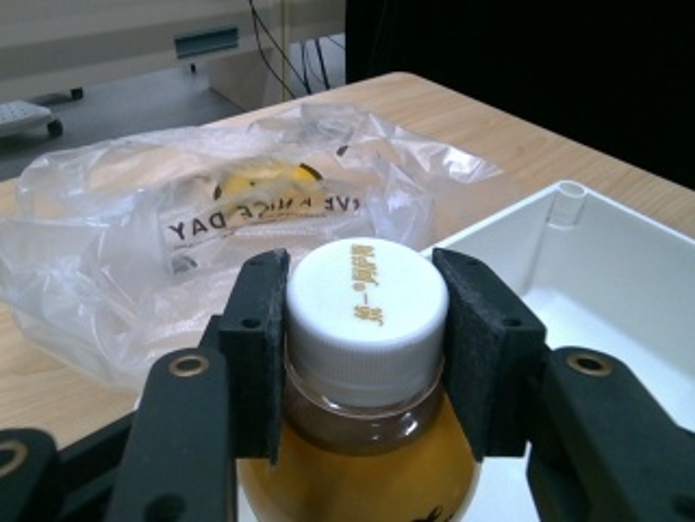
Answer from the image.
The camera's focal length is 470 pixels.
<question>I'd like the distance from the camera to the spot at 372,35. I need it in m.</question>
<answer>The spot at 372,35 sits about 1.416 m away.</answer>
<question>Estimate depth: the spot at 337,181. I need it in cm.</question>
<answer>Looks like 38.5 cm.</answer>
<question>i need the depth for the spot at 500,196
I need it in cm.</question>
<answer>About 32.7 cm from the camera.</answer>
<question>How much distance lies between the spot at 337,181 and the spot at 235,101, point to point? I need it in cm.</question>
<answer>~175.7 cm</answer>
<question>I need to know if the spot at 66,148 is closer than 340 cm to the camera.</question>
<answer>yes</answer>
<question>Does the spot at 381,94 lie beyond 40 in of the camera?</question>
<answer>no</answer>
